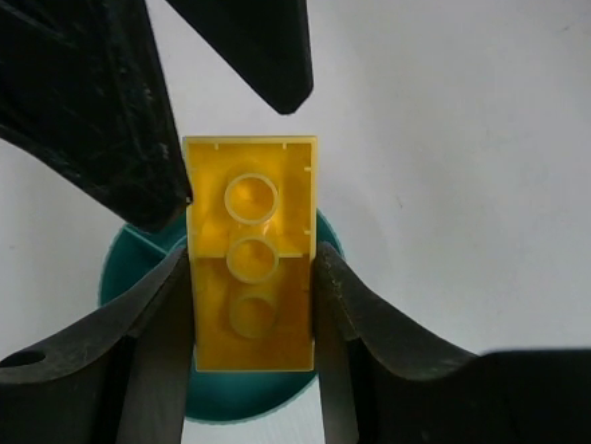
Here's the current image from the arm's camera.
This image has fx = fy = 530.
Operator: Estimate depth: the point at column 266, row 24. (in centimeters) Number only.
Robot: 15.0
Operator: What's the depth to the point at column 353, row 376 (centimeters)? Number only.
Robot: 7.4
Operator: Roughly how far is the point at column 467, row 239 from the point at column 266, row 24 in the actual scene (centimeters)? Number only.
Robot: 31.0
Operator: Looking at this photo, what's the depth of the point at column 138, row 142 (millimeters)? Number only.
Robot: 90
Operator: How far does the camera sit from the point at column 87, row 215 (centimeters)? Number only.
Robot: 42.7
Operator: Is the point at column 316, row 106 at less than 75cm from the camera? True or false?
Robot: true
